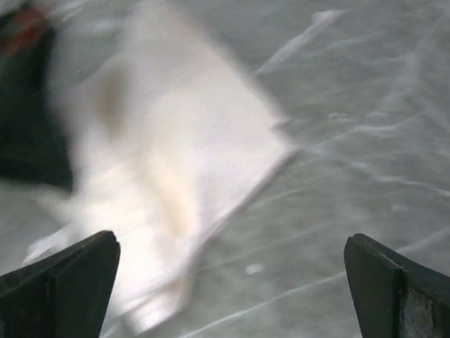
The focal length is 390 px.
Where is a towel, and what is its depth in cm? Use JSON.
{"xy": [179, 145], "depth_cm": 28.3}
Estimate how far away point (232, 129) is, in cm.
29.1
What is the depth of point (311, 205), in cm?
31.3
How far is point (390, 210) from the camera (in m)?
0.320
